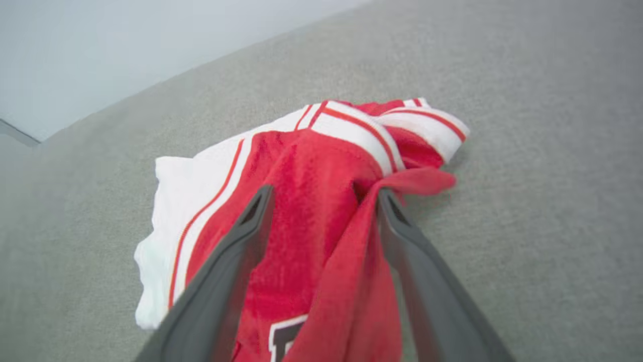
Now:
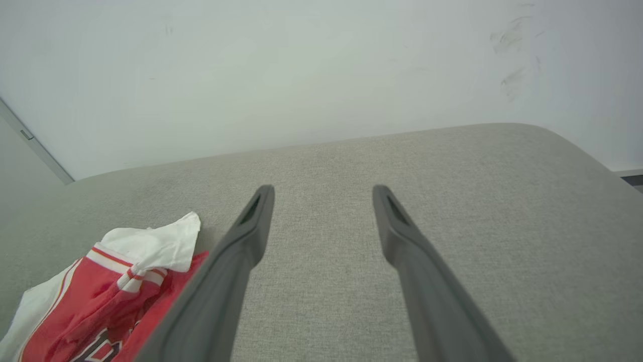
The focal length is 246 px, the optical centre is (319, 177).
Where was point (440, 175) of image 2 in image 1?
[419, 28]
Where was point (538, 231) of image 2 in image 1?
[541, 63]
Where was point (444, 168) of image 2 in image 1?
[424, 20]
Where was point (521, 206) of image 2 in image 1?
[519, 41]
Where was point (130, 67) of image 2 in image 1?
out of view
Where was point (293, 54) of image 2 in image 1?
out of view
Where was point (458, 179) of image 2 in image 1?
[441, 28]
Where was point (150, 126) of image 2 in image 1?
[93, 65]
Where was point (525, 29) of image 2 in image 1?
out of view
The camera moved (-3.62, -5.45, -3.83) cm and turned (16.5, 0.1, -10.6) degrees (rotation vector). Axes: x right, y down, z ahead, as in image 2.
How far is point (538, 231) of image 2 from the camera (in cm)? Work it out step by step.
Same point in image 1: (541, 63)
Lens distortion: too large to triangulate
Estimated depth ≈ 23.6 cm
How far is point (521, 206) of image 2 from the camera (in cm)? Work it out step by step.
Same point in image 1: (519, 41)
Lens distortion: too large to triangulate
Estimated depth ≈ 26.4 cm
